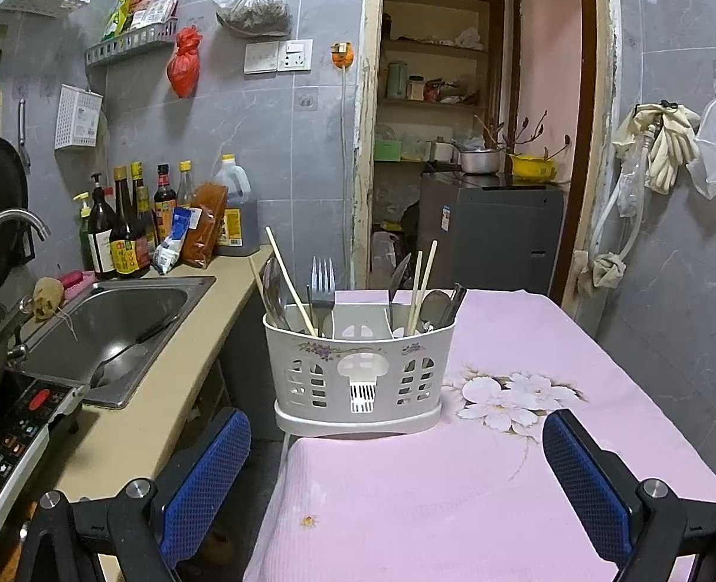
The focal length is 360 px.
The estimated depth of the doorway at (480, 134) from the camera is 2.016 m.
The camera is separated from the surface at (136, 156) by 0.845 m.
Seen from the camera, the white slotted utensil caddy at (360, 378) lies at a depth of 0.336 m.
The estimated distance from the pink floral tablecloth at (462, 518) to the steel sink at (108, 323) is 0.824 m.
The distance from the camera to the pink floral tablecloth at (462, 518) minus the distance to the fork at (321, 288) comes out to -0.114 m.
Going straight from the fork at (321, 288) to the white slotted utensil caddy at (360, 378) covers 0.104 m.
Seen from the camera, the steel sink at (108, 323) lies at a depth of 0.708 m.
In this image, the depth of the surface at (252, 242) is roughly 0.892 m.
